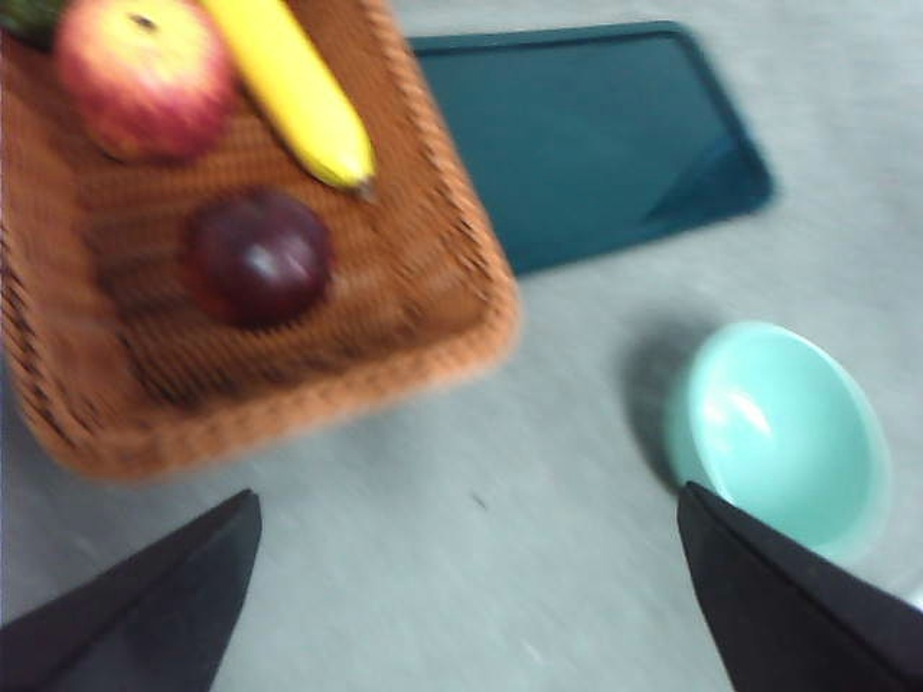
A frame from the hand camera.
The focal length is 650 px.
Turn the picture upside down. Is the apple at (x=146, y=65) now to the right or left of the banana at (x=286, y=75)? Answer in JSON.
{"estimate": "right"}
With x increasing toward the image's left edge, which of the banana or the apple has the larger x? Answer in JSON.
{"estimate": "the apple"}
